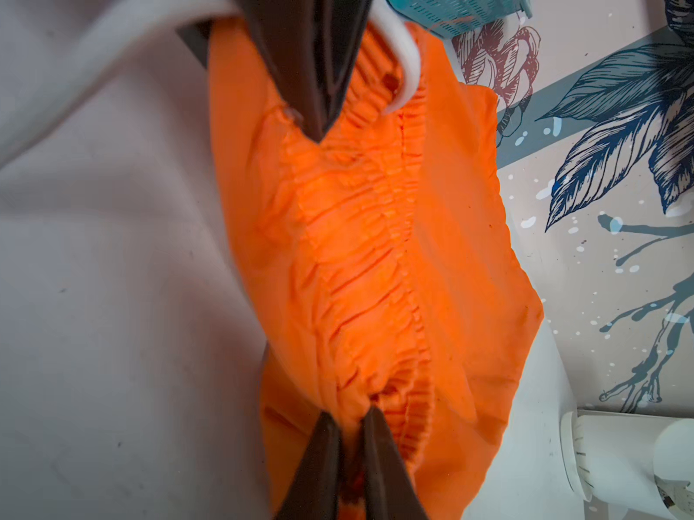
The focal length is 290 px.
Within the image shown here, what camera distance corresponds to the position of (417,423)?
96 mm

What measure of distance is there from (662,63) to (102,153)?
0.646m

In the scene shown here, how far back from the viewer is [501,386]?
0.853 ft

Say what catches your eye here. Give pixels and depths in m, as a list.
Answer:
- gathered elastic waistband (360, 252): 0.093 m

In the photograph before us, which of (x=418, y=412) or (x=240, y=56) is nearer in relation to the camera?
(x=240, y=56)

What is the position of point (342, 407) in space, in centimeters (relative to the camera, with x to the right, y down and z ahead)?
(-0.1, 3.8, 8.0)

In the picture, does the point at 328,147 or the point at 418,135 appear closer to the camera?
the point at 328,147

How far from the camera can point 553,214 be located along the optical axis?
0.542 metres

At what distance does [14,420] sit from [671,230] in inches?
29.06

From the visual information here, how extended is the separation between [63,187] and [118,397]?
0.057 meters

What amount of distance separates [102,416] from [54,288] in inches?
1.36

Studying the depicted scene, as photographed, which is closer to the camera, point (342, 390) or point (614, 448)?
point (342, 390)

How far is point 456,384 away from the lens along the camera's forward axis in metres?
0.216

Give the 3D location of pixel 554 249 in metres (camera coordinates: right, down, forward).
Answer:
(0.404, -0.019, 0.566)

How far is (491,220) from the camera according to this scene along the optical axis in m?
0.332

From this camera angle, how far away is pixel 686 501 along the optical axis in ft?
1.266

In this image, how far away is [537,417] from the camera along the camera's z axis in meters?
0.425

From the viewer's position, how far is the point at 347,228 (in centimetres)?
9.2
